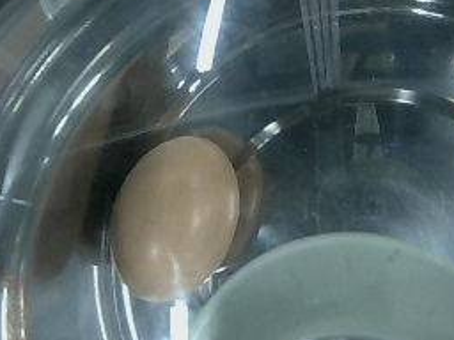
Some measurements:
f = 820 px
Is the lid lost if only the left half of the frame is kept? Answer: Yes
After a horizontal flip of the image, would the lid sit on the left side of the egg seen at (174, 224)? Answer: Yes
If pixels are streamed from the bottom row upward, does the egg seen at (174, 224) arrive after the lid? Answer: No
